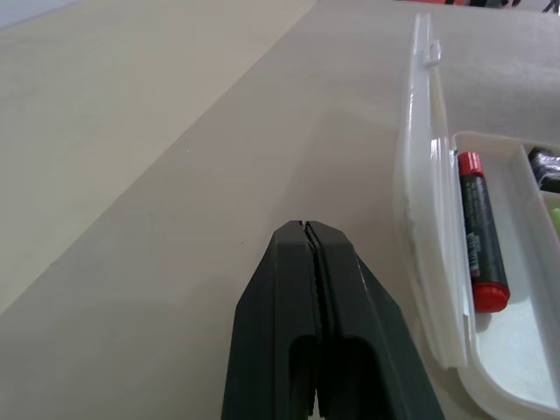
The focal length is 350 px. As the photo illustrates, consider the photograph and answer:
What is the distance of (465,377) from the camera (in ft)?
0.403

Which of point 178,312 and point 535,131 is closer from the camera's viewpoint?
point 178,312

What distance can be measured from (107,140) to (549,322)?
28.8cm

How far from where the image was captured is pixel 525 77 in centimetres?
33.8

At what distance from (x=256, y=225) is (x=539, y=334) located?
13.8 cm

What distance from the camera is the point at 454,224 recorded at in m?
0.173

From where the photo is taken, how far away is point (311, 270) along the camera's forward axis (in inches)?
2.72

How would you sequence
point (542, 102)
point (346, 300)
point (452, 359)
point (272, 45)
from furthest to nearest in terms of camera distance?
1. point (272, 45)
2. point (542, 102)
3. point (452, 359)
4. point (346, 300)

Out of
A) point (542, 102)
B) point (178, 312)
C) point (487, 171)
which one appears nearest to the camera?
point (178, 312)

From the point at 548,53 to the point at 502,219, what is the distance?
0.323m

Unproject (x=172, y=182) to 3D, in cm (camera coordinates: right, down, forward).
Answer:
(-6.8, -2.0, 21.8)

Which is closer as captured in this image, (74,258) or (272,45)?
(74,258)

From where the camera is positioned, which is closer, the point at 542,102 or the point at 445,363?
the point at 445,363

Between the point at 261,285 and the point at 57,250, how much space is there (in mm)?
155

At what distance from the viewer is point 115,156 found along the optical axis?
0.240 metres

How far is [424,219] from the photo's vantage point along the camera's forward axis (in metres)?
0.085

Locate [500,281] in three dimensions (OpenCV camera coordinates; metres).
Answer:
(0.094, 0.029, 0.145)

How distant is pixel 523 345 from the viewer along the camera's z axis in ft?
0.462

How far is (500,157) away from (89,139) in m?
0.295

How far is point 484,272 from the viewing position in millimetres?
149

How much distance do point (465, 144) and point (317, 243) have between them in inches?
8.01

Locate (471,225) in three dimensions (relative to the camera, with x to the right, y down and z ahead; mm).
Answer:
(96, 6, 170)

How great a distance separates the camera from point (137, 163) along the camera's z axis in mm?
235
